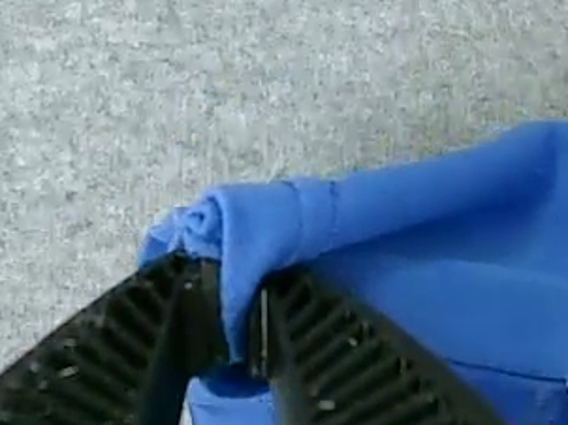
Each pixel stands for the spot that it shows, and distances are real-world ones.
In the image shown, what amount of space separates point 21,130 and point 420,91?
0.175 metres

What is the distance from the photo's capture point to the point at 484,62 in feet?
1.227

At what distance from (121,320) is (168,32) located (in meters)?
0.282

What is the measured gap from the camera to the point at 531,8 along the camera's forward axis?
0.380 m

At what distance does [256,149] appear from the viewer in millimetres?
366

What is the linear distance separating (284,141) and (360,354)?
0.264m

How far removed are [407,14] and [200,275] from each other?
28.0 centimetres

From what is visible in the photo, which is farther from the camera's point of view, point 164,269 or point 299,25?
point 299,25

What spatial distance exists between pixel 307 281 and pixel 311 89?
25.4cm

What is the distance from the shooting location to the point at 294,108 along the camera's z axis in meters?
0.370

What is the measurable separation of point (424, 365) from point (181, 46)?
294 mm

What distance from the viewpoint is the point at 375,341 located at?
0.110m

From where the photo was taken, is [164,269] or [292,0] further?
[292,0]

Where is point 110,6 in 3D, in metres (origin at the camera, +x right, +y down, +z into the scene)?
(-0.080, -0.094, 0.381)

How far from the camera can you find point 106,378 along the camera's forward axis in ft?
0.336

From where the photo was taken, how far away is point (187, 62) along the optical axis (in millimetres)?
375

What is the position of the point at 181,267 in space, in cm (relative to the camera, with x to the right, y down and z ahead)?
(-1.5, 0.8, 12.8)

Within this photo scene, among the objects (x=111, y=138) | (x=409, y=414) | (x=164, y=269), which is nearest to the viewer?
(x=409, y=414)

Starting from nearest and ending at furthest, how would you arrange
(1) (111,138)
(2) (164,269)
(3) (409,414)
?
(3) (409,414), (2) (164,269), (1) (111,138)

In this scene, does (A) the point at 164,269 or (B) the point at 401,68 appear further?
(B) the point at 401,68

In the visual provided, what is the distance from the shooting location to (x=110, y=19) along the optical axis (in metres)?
0.380

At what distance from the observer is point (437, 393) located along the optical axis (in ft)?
0.326

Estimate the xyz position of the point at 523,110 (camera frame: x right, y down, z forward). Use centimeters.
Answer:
(10.4, -4.4, 36.9)
